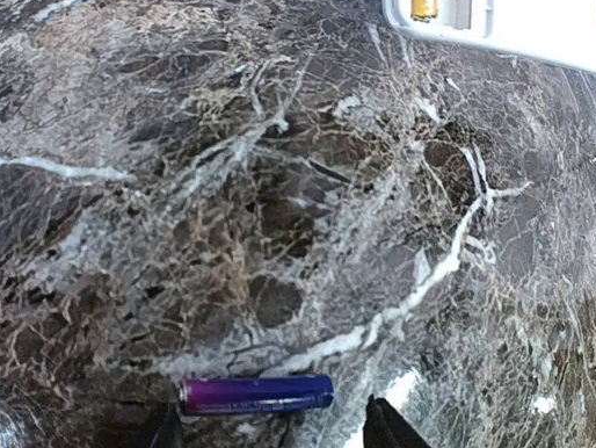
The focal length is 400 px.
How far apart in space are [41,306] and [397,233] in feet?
0.39

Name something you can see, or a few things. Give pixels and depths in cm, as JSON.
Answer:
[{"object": "blue battery", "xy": [255, 395], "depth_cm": 9.9}]

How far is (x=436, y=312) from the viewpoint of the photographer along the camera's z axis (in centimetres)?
14.2

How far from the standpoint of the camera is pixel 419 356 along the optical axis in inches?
5.26

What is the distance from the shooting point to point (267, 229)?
123 millimetres

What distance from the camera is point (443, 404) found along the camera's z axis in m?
0.13

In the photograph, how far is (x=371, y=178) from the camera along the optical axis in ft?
0.48

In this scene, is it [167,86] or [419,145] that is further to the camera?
[419,145]

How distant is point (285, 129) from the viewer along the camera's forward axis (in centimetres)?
13.6

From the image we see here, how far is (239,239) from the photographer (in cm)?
11.8

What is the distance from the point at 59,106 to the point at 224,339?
0.09 metres

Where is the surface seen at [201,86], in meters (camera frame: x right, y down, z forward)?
(-0.033, -0.047, 0.127)

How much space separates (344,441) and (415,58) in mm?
169

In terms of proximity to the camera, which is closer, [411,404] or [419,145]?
[411,404]

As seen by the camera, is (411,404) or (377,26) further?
(377,26)

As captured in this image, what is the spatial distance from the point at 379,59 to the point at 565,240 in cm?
14.7

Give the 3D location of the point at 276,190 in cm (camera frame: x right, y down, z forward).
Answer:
(-0.7, -1.1, 12.8)

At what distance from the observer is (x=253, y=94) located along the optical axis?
135mm
